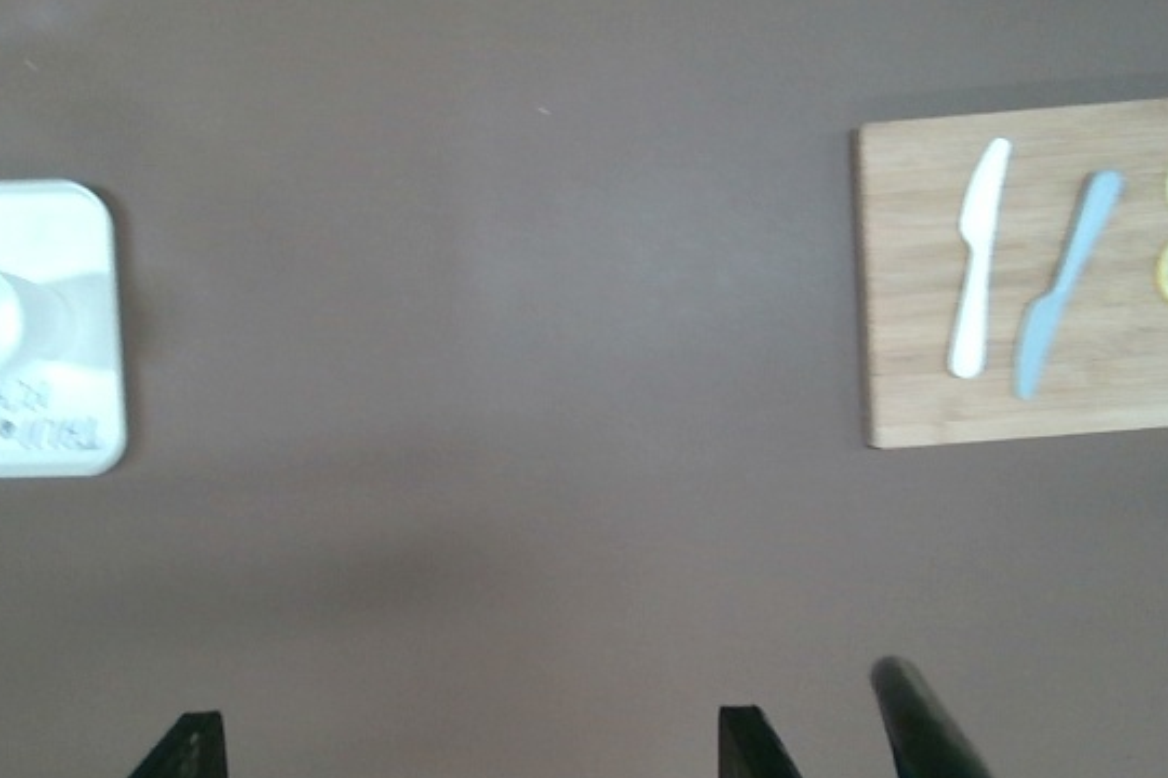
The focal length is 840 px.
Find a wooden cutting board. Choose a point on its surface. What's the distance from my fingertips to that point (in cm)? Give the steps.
Where the fingertips would meet: at (471, 720), depth ≈ 16.4 cm
Wooden cutting board: at (1130, 364), depth ≈ 61.3 cm
Ahead = object depth - fingertip depth = 61.3 - 16.4 = 44.9 cm
Right of the fingertips ≈ 45.7 cm
Down from the fingertips ≈ -9.8 cm
Total distance = sqrt(ahead^2 + right^2 + down^2) = sqrt(44.9^2 + 45.7^2 + (-9.8)^2) = 64.8 cm
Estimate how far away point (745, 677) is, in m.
0.649
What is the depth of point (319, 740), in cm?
66.1
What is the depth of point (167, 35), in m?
0.616
